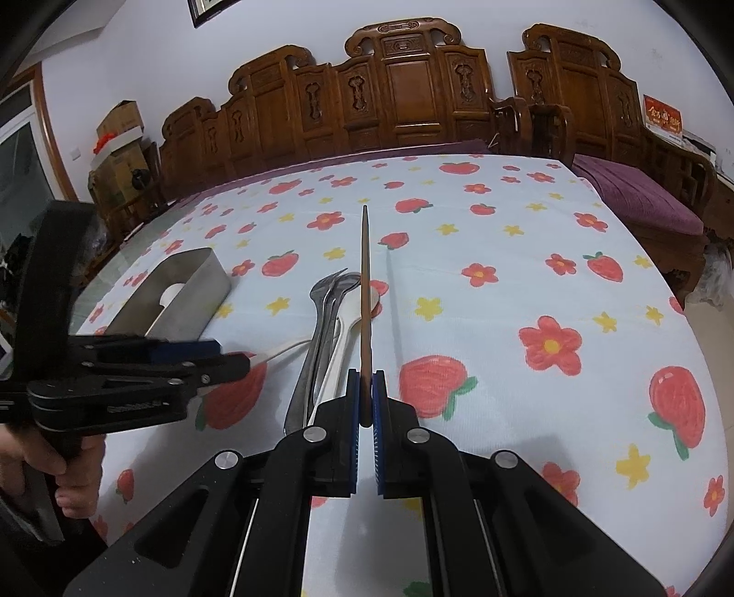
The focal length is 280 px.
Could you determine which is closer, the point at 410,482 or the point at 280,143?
the point at 410,482

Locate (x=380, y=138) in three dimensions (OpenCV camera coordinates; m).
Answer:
(0.069, -0.761, 1.096)

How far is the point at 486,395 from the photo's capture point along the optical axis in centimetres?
16.8

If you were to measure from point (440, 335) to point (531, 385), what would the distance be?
0.264ft

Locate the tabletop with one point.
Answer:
(505, 285)

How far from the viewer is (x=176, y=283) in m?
0.345

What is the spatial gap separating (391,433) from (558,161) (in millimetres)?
687

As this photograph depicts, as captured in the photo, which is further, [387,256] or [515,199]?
[515,199]

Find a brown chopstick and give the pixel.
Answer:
(365,294)

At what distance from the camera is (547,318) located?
0.198 metres

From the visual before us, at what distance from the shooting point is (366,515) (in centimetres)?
12.9

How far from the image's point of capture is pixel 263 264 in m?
0.345

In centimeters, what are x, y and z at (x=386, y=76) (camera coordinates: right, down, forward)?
(9.3, -102.6, 92.9)

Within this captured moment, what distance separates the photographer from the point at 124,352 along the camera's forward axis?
0.464 ft

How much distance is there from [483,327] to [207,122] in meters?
1.856

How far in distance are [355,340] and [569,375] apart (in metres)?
0.168

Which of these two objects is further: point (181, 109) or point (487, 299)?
point (181, 109)

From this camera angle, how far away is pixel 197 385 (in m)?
0.132

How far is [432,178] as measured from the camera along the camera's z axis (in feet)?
1.465
